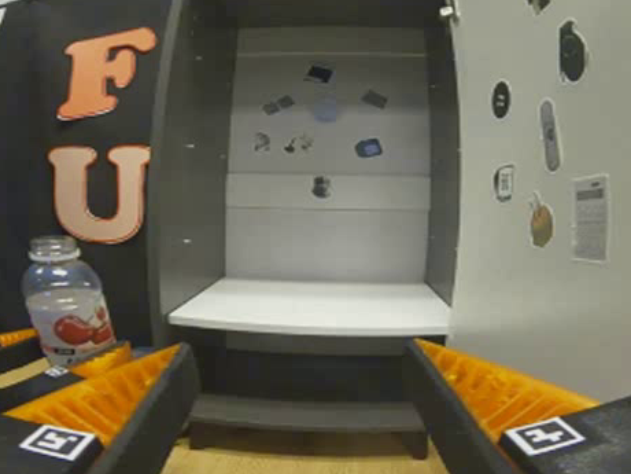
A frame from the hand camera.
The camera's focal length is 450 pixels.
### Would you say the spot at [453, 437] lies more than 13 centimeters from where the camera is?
No.

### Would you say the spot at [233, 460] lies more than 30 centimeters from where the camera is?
Yes.

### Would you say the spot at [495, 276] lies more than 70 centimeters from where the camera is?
No.

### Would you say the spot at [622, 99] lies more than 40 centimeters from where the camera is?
No.

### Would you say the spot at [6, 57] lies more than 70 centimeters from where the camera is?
Yes.

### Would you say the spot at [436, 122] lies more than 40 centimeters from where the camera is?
Yes.

